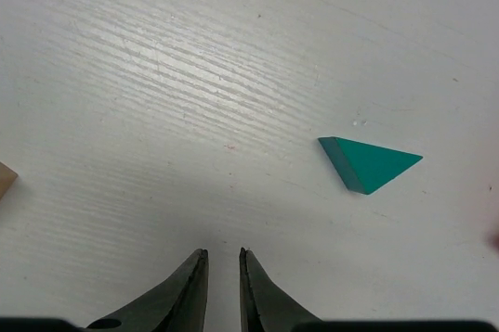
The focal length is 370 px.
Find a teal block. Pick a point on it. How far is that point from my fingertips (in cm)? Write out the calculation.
Where the fingertips would meet: at (223, 259), depth ≈ 14.9 cm
Teal block: at (365, 167), depth ≈ 18.1 cm
Ahead = object depth - fingertip depth = 18.1 - 14.9 = 3.2 cm
Right of the fingertips ≈ 6.9 cm
Down from the fingertips ≈ -4.2 cm
Straight-line distance = sqrt(ahead^2 + right^2 + down^2) = sqrt(3.2^2 + 6.9^2 + (-4.2)^2) = 8.7 cm
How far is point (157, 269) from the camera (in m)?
0.205
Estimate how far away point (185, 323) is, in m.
0.086
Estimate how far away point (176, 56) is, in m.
0.184
